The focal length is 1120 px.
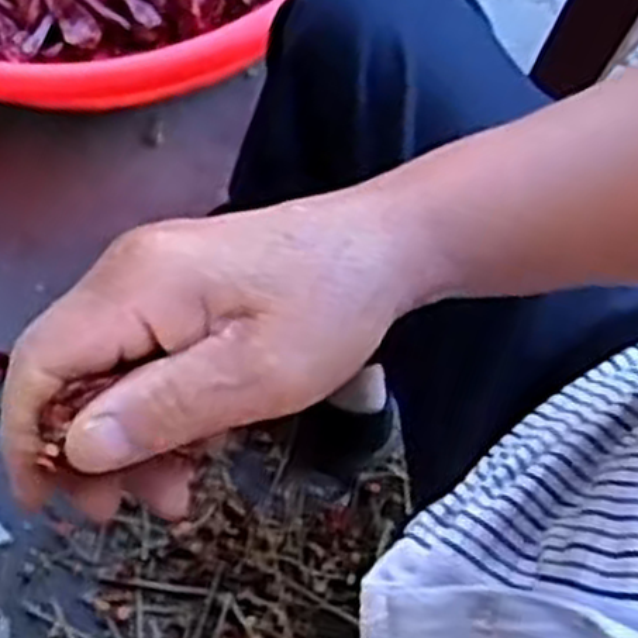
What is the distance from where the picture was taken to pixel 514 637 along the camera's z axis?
0.379 metres

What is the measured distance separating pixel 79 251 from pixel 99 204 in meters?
0.045

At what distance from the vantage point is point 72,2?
2.982ft

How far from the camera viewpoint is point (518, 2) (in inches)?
37.16

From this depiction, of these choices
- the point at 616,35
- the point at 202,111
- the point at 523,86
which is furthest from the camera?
the point at 202,111

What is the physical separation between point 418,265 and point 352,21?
238mm

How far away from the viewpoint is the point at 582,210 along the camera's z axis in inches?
14.13

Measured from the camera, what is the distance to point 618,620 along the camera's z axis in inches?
13.70

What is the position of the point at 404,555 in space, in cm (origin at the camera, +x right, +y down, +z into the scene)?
(3.7, 10.0, 48.8)

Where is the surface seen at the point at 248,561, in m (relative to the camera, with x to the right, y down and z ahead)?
(-0.054, 0.186, 0.884)

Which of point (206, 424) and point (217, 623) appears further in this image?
point (217, 623)

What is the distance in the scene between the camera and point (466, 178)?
348mm

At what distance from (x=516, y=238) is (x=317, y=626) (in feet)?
1.877

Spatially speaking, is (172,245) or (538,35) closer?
(172,245)

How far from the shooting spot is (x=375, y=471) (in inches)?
35.29

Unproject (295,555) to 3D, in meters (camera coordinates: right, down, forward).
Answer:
(-0.018, 0.181, 0.883)

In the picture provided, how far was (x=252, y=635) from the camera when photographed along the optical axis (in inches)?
34.17

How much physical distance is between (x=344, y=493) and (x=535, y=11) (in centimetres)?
43.4

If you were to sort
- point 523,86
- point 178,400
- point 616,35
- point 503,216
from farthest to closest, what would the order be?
point 616,35 > point 523,86 > point 503,216 > point 178,400

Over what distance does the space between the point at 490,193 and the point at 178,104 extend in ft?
2.199

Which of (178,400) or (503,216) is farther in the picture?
(503,216)

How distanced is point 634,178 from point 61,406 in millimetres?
192

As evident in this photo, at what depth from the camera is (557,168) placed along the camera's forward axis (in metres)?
0.354
